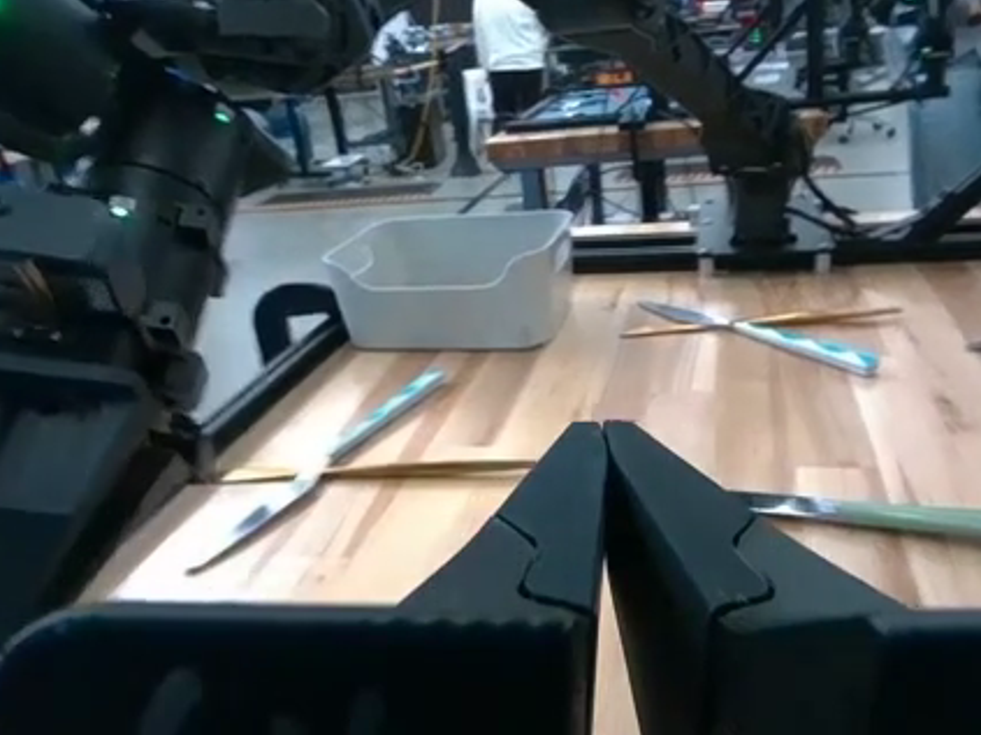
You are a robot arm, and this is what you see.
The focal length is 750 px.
Q1. Specify the displacement of the fingertips to the pale green utensil handle at (977, 525), resolved along the gripper's left-right, up-down and forward-back axes.
A. right by 188 mm, up by 146 mm and forward by 193 mm
B. left by 188 mm, up by 146 mm and forward by 193 mm
C. left by 188 mm, down by 146 mm and forward by 193 mm
D. right by 188 mm, down by 146 mm and forward by 193 mm
A1. D.

